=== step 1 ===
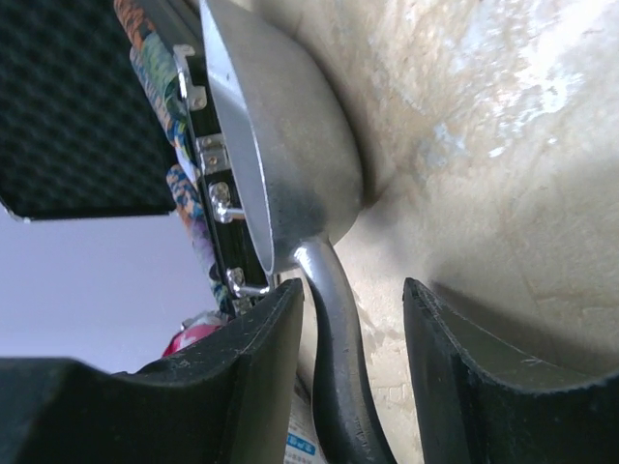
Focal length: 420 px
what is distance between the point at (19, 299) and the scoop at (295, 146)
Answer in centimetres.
86.0 centimetres
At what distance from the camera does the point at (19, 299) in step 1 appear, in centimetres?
81.2 centimetres
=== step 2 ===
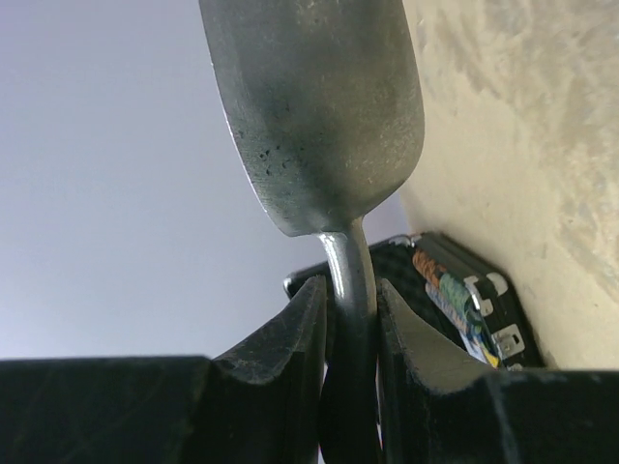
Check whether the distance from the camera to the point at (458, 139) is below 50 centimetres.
yes
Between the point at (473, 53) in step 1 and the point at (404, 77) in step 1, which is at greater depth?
the point at (404, 77) in step 1
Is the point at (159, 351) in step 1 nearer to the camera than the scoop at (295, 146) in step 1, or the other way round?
the scoop at (295, 146) in step 1
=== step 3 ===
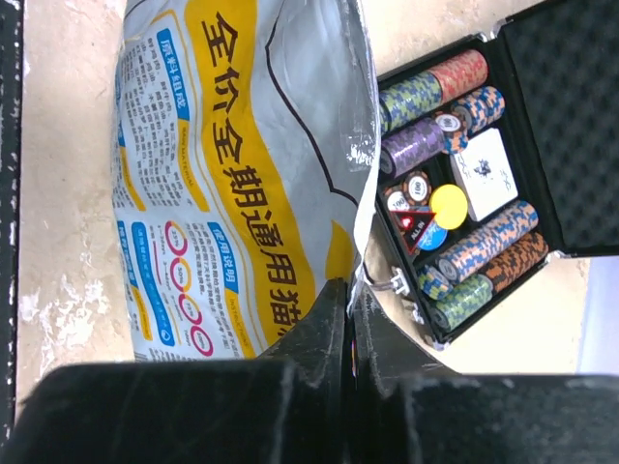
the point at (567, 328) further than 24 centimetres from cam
yes
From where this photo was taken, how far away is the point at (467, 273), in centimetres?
45.1 centimetres
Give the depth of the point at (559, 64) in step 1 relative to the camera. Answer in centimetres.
7.7 centimetres
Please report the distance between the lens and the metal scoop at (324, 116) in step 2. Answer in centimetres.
8.7 centimetres
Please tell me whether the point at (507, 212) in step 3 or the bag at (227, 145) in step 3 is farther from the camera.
the point at (507, 212) in step 3
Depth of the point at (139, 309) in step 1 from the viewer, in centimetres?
84.4 centimetres
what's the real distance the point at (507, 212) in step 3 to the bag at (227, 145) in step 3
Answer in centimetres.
42.0 centimetres
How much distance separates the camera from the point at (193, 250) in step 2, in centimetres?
72.4 centimetres
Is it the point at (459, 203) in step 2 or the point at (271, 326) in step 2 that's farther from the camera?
the point at (459, 203) in step 2
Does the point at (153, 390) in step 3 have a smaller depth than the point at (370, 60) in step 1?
yes
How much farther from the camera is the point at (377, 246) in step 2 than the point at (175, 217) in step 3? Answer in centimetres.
38.8 centimetres
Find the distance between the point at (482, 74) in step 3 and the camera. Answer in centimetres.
43.2 centimetres
